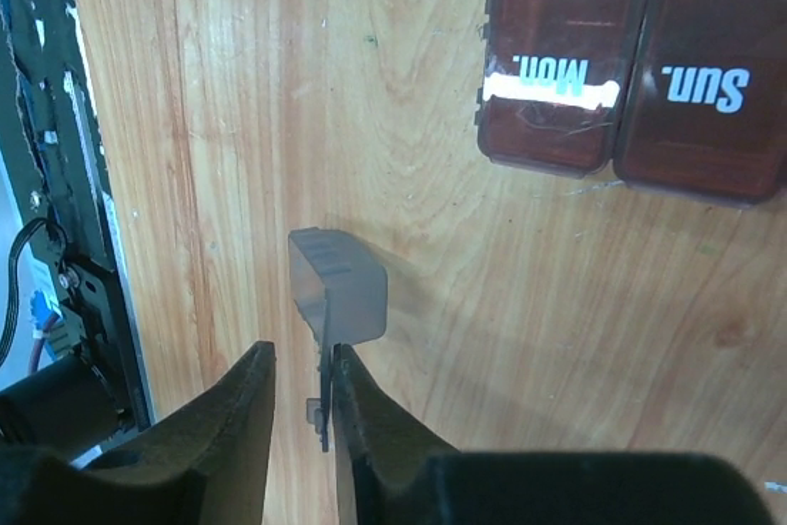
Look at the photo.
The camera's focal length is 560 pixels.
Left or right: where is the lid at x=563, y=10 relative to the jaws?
Right
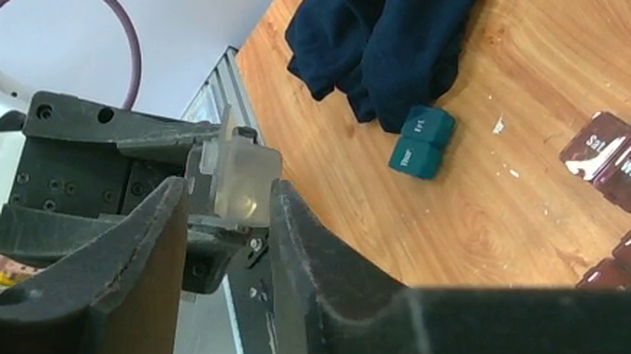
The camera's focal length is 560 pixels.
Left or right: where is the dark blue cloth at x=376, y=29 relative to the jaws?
Right
